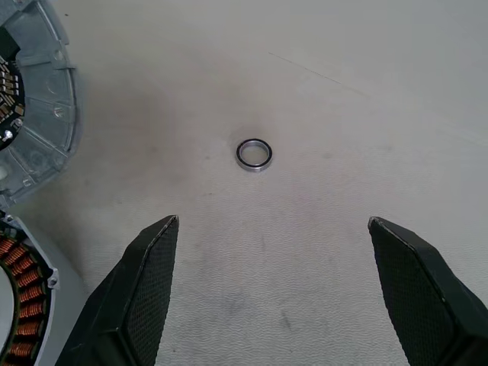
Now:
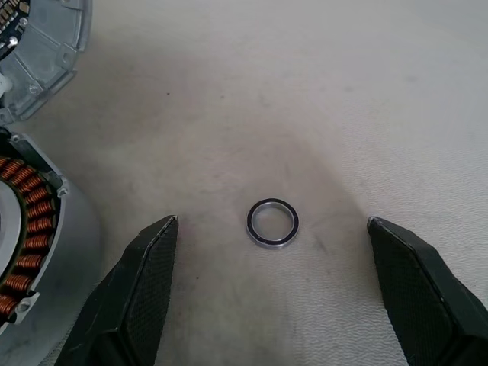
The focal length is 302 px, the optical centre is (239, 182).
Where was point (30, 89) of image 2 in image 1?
[24, 182]
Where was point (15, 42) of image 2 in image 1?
[10, 136]
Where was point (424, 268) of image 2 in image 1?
on the gripper
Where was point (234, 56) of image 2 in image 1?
[222, 106]
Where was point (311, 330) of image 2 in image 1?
out of view
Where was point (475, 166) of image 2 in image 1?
hidden
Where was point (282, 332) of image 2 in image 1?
out of view
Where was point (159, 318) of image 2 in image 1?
on the gripper
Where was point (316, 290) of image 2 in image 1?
out of view
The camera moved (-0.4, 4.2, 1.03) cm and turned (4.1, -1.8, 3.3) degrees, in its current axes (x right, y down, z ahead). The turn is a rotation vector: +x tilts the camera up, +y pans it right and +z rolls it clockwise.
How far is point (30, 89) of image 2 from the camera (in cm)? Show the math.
Match in image 1: (24, 182)
Lens distortion: small
Without the rotation = (24, 182) rotated by (-4.1, 1.8, -3.3) degrees = (38, 215)
Shift in y = 215 − 89 = 126 px
Pixels from centre = 215 − 182 = 33 px
Depth = (focal length × move down − pixels from centre × move ahead) / shift = (302 × 4.2 − 33 × 1.03) / 126 = (1268.4 − 33.99) / 126 = 1234.41 / 126 = 9.8 cm
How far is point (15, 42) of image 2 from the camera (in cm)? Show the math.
Match in image 1: (10, 136)
Lens distortion: small
Without the rotation = (10, 136) rotated by (-4.1, 1.8, -3.3) degrees = (24, 171)
Shift in y = 171 − 42 = 129 px
Pixels from centre = 171 − 182 = -11 px
Depth = (focal length × move down − pixels from centre × move ahead) / shift = (302 × 4.2 − (-11) × 1.03) / 129 = (1268.4 − (-11.33)) / 129 = 1279.73 / 129 = 9.9 cm
